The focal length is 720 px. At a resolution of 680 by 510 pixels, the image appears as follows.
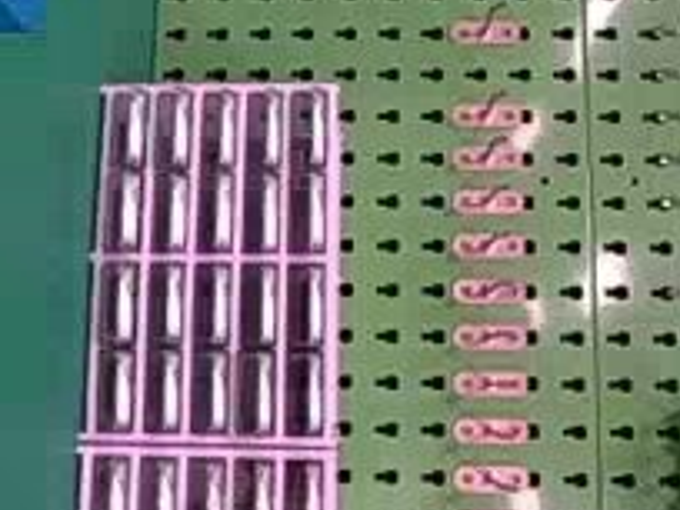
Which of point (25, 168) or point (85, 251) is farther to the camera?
point (85, 251)

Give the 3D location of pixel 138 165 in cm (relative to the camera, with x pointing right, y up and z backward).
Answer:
(-18.4, 8.2, -65.8)

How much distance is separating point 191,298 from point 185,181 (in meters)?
0.107

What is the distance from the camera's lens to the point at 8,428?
504mm

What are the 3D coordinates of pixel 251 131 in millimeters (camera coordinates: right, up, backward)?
(-82, 114, -673)

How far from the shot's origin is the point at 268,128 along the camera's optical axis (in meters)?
0.664

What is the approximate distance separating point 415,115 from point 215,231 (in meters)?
0.297

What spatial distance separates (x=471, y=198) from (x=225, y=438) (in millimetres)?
381

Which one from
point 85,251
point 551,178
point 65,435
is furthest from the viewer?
point 551,178

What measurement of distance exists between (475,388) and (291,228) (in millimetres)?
279

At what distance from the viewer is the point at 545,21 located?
840mm

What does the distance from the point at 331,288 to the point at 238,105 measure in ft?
0.625

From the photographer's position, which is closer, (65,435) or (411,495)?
(65,435)

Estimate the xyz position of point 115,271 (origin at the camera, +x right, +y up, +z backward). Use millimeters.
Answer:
(-204, -15, -648)

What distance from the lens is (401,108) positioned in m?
0.827

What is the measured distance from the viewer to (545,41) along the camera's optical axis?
83.6 cm

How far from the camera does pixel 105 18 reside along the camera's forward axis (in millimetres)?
687

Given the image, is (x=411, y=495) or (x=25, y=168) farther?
(x=411, y=495)

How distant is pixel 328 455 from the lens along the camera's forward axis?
61.8 centimetres

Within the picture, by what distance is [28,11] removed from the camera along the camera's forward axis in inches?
12.20

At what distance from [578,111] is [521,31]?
0.383 ft

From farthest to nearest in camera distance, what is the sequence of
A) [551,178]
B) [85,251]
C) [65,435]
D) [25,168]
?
[551,178], [85,251], [65,435], [25,168]

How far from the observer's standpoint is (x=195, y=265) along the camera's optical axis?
650 millimetres
